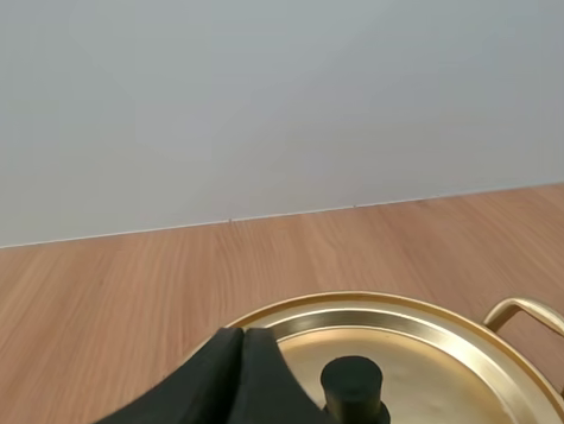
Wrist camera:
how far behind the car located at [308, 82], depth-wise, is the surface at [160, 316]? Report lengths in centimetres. Not in frame
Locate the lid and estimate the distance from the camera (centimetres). [454, 422], 18.9 centimeters
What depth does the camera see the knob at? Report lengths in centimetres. 16.8
